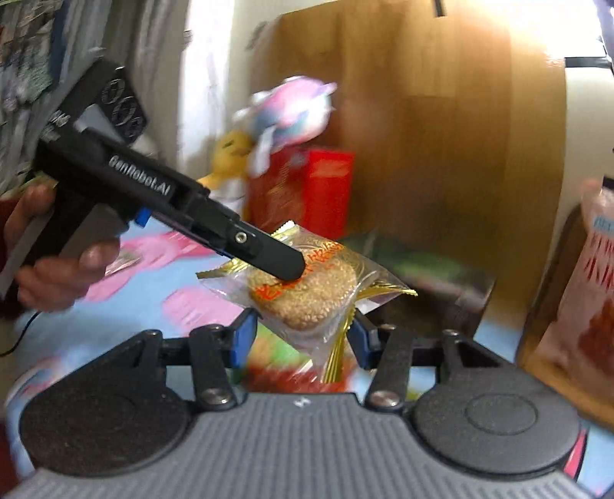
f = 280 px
Is the surface at (398, 303) more in the foreground than the surface at (138, 270)? Yes.
Give me the range from the camera to the surface at (476, 61). Tell me briefly. I'd estimate 31.4 centimeters.
So how far away from us is the surface at (357, 380) in this picture? Tell me briefly. The camera is 25.1 centimeters from the surface at (357, 380).
Compare the surface at (250, 72) with the surface at (306, 107): which one is closer to the camera? Tell me briefly. Looks like the surface at (306, 107).
